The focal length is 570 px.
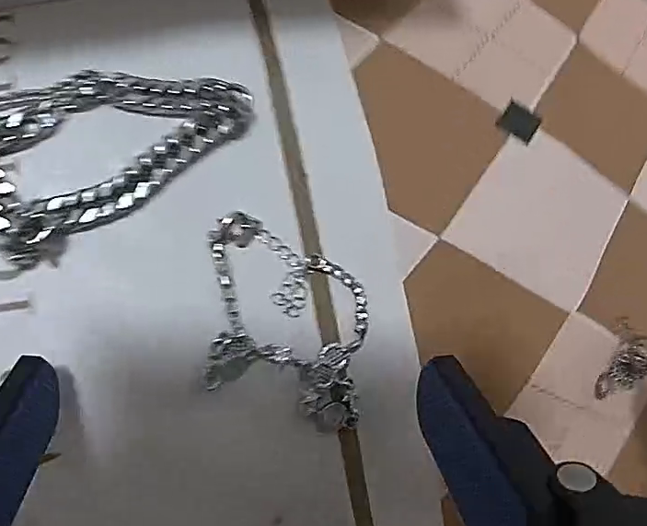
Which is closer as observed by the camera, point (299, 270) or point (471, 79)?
point (299, 270)

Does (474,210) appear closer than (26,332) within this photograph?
No

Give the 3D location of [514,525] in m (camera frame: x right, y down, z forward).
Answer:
(0.030, 0.040, 0.076)

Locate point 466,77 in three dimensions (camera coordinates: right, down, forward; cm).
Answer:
(4.5, -5.5, 16.4)

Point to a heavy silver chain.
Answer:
(94, 156)

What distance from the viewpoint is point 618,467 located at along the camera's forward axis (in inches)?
6.37

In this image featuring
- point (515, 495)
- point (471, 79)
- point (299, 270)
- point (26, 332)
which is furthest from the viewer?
point (471, 79)

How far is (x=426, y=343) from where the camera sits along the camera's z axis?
14.7 centimetres

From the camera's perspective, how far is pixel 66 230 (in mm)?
124

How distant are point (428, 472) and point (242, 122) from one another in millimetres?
104

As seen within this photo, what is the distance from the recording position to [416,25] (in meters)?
0.162

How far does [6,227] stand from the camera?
0.390 ft

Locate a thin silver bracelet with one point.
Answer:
(287, 312)

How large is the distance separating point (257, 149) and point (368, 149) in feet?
0.100

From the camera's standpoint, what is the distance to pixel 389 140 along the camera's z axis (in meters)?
0.152

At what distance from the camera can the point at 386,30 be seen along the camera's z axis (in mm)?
159

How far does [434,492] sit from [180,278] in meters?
0.087

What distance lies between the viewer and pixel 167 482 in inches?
4.82

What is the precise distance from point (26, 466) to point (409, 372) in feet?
0.309
